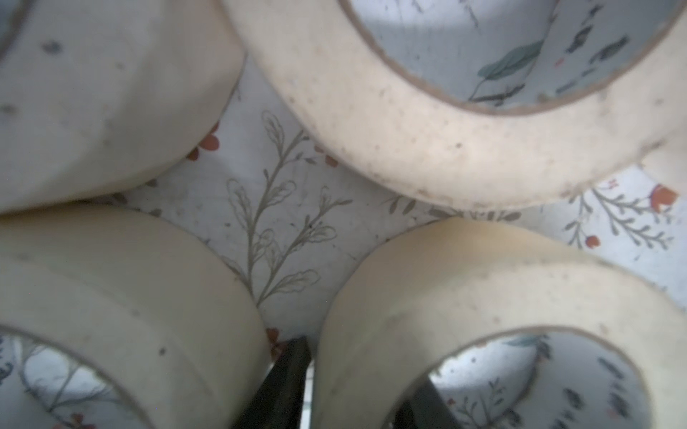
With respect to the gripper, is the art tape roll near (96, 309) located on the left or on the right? Left
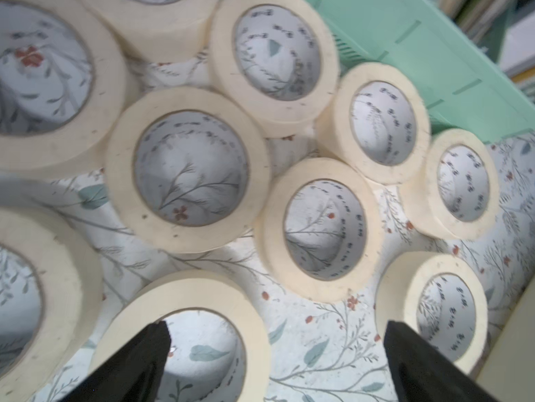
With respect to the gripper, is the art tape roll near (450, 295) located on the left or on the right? Right
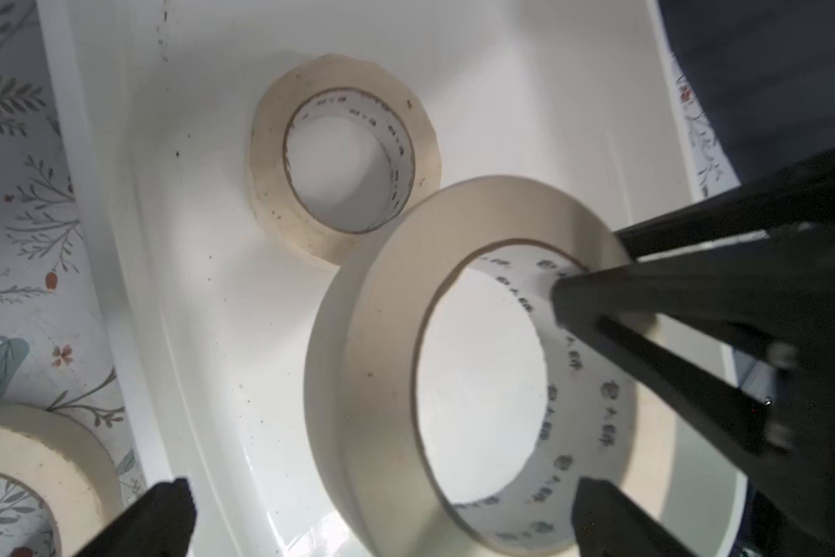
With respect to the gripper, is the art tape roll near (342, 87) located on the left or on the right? Left
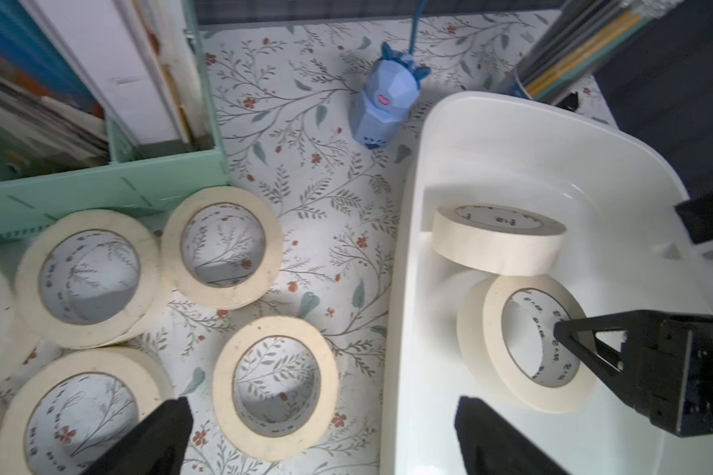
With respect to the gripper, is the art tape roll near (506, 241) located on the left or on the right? Right
